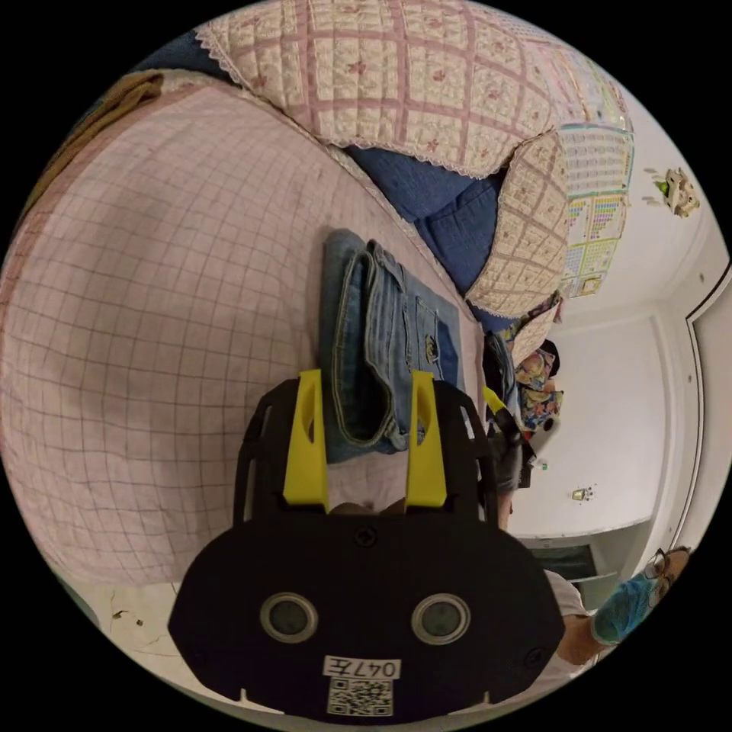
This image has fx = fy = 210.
I want to know how far pixel (208, 425) is from the camera. A rough figure will do.
=> 13cm
Please tell me the depth of the point at (426, 198) as seen from the camera. A rough figure will do.
=> 43cm
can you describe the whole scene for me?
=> it's a fisheye view of a room, with a black and yellow gripper over a pink checked cloth where some folded denim lies. behind that are blue cushions with quilted floral covers, and colorful charts hang on a pale wall. a person wearing glasses and a blue face mask is at the lower right.
Say which is more distant from the camera: pixel (508, 399) or the point at (381, 358).
=> pixel (508, 399)
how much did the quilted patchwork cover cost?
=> can't tell from the photo.
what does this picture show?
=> a black gripper with yellow jaws is at a folded piece of blue denim on a pink checked surface, with a masked person off to the side.
how far is the point at (381, 358) from pixel (508, 399) in real life
A rough figure will do.
=> 94cm
